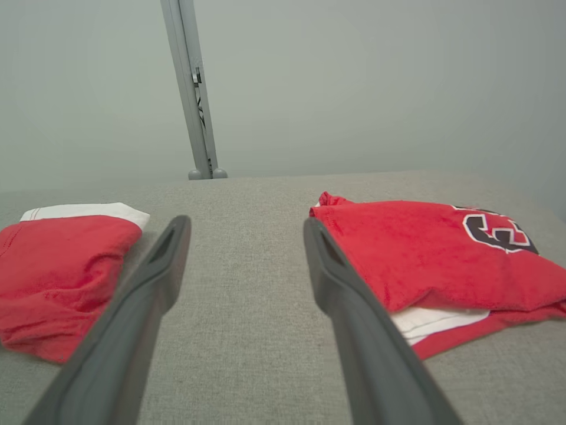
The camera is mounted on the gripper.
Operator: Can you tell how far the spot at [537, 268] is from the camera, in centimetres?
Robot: 26.8 cm
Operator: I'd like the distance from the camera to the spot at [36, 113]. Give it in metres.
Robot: 0.685 m
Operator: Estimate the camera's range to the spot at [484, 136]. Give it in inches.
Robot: 28.6 in
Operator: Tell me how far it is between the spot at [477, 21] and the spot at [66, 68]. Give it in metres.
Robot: 0.903 m
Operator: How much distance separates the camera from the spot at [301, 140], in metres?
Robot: 0.736 m
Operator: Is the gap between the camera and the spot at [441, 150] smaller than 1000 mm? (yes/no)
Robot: yes
